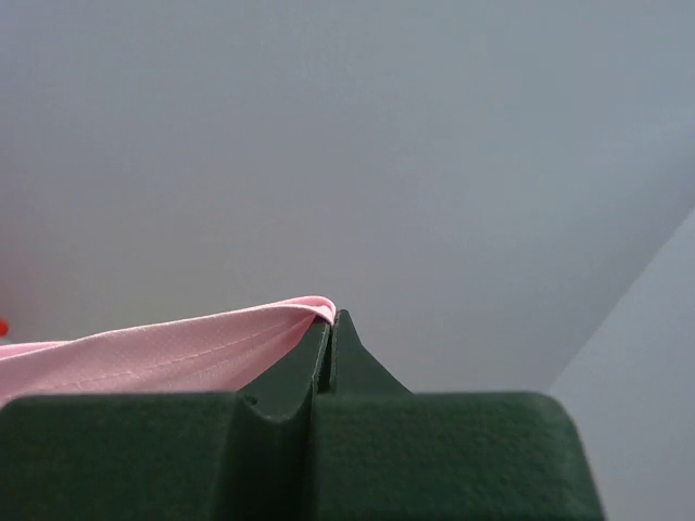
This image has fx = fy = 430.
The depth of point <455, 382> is 27.0 inches.
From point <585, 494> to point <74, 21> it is 29.9 inches.
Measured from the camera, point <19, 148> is 26.4 inches away.
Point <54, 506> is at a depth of 1.1 inches.
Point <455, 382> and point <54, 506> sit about 27.8 inches from each other.
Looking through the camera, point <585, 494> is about 1.1 inches away.
